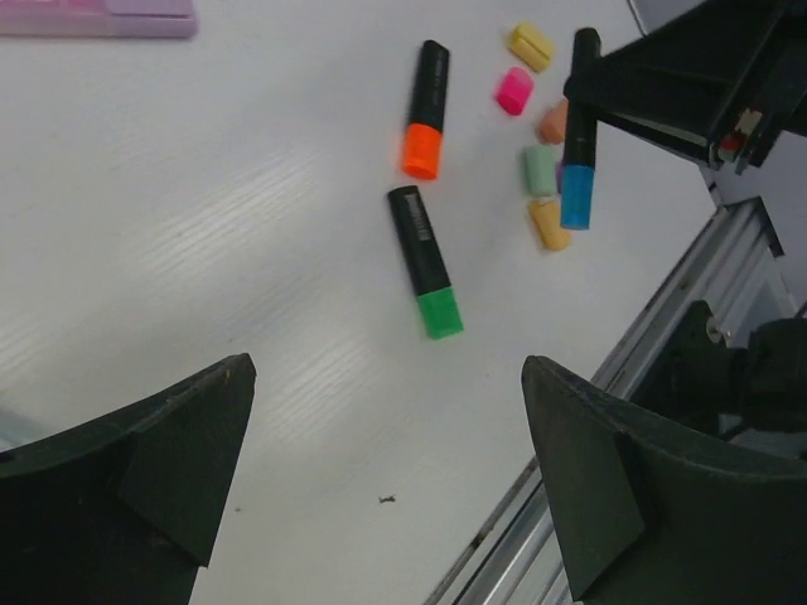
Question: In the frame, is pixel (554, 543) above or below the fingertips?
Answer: Pixel (554, 543) appears below the fingertips in the frame.

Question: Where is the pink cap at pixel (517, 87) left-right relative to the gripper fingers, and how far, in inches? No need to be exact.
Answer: My estimate is 4 inches to the right.

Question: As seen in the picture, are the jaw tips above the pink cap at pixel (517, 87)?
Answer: No.

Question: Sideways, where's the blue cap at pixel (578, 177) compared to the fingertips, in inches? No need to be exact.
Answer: About 4 inches to the right, I think.

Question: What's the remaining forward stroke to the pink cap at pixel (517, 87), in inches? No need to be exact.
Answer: 12 inches along the approach axis.

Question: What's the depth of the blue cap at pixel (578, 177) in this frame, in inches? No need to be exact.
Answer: 10 inches from the camera.

